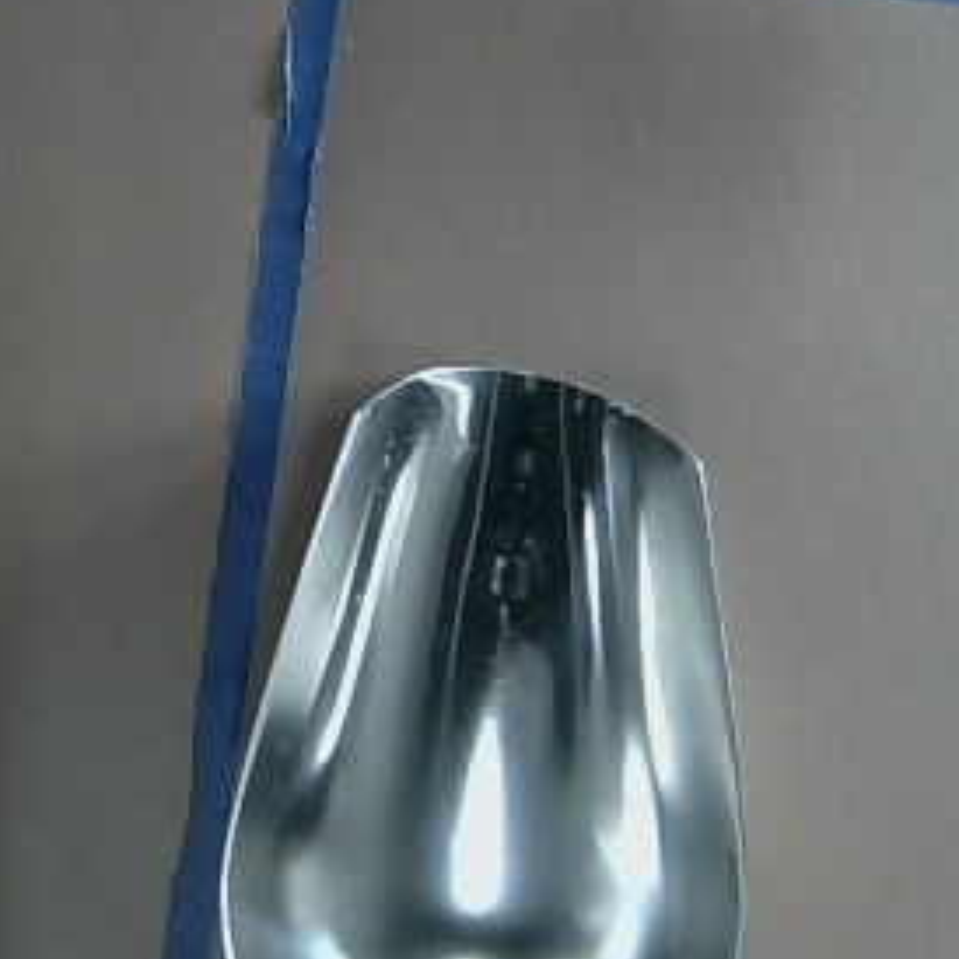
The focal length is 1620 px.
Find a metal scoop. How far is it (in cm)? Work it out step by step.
Position in the image: (495, 757)
Opposite edges: (249, 731), (745, 842)
Size in the image = √((745 − 249)² + (842 − 731)²) = 508 px
Real size ≈ 9.9 cm
Distance = focal length × real size / size in the image = 1620 × 9.9 / 508 = 31.6 cm
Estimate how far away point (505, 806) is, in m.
0.314
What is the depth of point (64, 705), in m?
0.335
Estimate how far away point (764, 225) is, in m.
0.335
